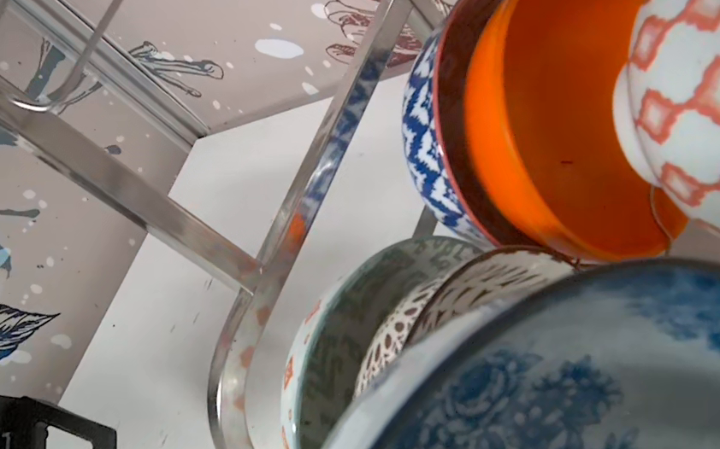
Could you tell me how far apart the spot at [393, 27] and the spot at [149, 341] really are in millimetres? Number only. 455
Depth to the spot at [204, 112], please. Answer in millimetres. Number only. 836
Roughly how much farther back than the spot at [167, 448] is the spot at [82, 363] in millimetres? Number only. 214
what depth is the spot at [393, 27] at
Answer in millimetres. Number only. 285
I'd like the distance from the camera to the spot at [442, 265]. Answer in millimetres. Number only. 217
what is distance of the spot at [149, 341] to the camera
Answer in millimetres. Number only. 605
distance the spot at [442, 265] and the spot at [204, 112]
Answer in millimetres. Number only. 693
